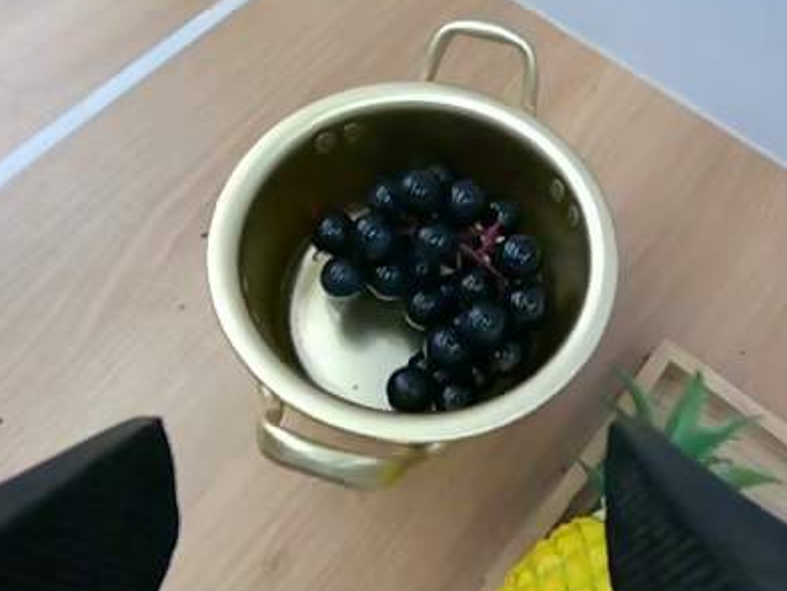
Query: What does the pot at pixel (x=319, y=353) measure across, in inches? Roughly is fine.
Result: 6 in.
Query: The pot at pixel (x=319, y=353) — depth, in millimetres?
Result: 358 mm.
